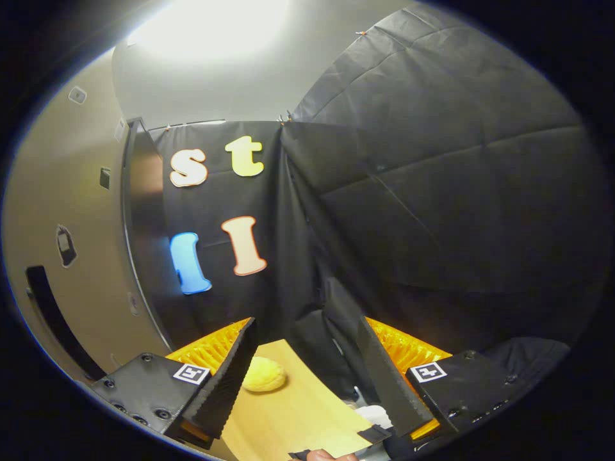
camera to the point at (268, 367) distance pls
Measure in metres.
0.49 m.

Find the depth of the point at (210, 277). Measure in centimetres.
83 cm.

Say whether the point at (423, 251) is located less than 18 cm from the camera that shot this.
No.

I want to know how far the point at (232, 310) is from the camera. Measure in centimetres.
86 cm.

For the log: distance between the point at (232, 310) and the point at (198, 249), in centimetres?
36 cm.

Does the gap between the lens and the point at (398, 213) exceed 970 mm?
No.

